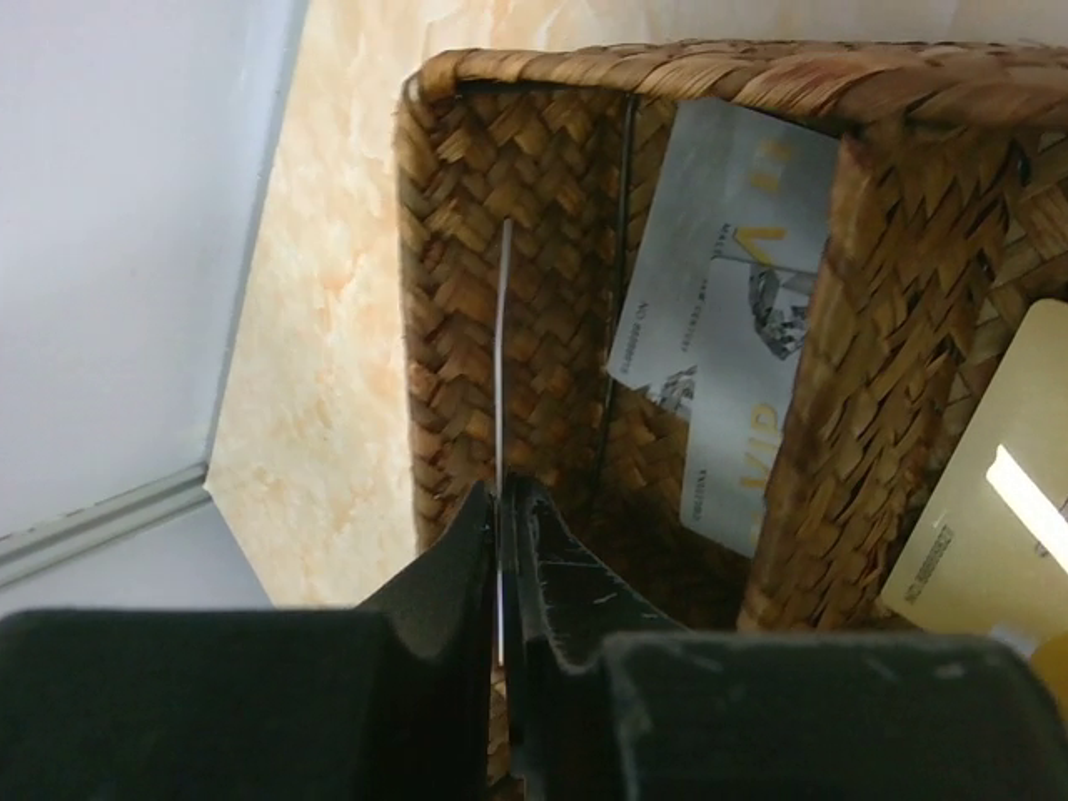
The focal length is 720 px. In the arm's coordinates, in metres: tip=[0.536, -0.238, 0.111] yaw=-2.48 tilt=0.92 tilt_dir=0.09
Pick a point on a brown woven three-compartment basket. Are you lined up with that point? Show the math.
Brown woven three-compartment basket: pixel (1020, 166)
Where the gripper would land, going straight down: (723, 393)
Gap right in the image ≈ 0.057 m
Gap up in the image ≈ 0.066 m
Image right, in the arm's axes = (cos(yaw), sin(yaw)) = (cos(-2.48), sin(-2.48)) = (-0.789, -0.614)
Image up, in the arm's axes = (-sin(yaw), cos(yaw)) = (0.614, -0.789)
Move = gap right * image right + gap up * image up = 0.057 * (-0.789, -0.614) + 0.066 * (0.614, -0.789) = (-0.004, -0.087) m
Goal = tip + move = (0.536, -0.238) + (-0.004, -0.087) = (0.532, -0.325) m
Length of the move = sqrt((-0.004)^2 + (-0.087)^2) = 0.087 m
Lined up (within 0.02 m)? 0.087 >= 0.02, so no
